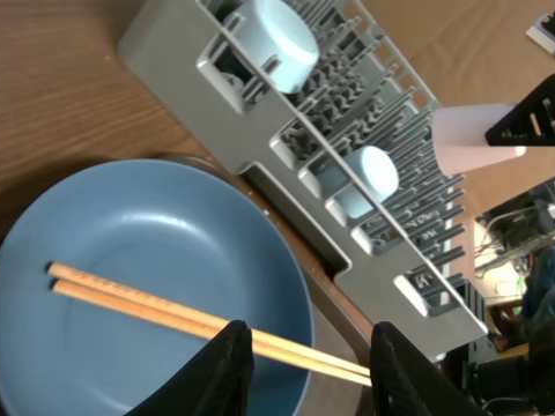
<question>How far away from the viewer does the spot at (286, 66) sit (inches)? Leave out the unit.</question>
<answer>15.9</answer>
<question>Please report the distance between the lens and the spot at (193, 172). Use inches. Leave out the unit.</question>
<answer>11.3</answer>
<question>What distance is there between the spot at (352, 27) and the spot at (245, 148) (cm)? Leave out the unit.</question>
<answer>47.2</answer>
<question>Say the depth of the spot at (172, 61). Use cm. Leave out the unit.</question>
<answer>34.6</answer>
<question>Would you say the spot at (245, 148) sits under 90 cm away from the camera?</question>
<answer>Yes.</answer>
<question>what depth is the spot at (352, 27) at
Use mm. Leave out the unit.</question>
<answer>700</answer>
